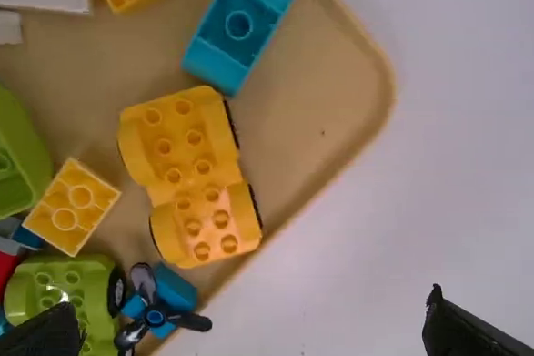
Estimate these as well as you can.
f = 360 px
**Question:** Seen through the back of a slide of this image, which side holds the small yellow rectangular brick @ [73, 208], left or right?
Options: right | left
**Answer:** right

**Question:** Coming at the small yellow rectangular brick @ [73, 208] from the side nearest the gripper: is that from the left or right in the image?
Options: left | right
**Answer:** right

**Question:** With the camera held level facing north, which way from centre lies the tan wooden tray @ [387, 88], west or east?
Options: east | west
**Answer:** east

